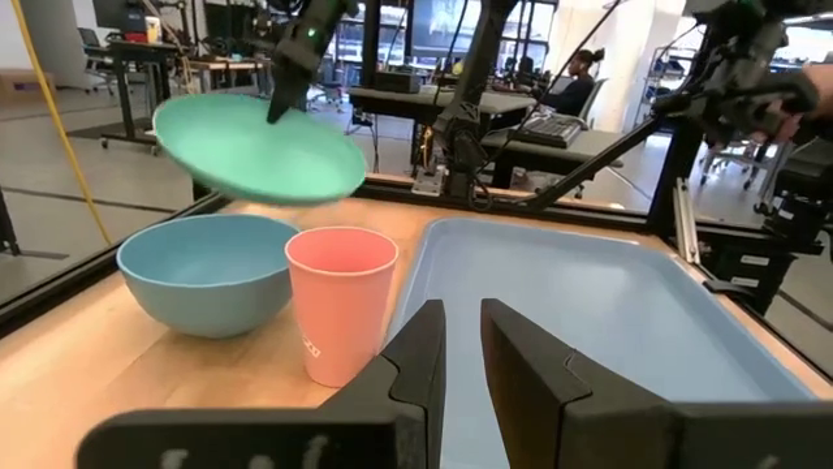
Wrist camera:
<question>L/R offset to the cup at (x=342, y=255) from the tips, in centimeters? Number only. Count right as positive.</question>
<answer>-7.4</answer>
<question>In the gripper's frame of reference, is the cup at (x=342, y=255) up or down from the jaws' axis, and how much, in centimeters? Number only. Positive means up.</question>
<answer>-7.5</answer>
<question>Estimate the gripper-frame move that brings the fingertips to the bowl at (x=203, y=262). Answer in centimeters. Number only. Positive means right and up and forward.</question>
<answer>-22.9, -11.1, 29.3</answer>
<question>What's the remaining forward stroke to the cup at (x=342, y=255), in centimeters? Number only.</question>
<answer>22.3</answer>
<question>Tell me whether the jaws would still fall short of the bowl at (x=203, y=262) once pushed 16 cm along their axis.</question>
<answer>yes</answer>
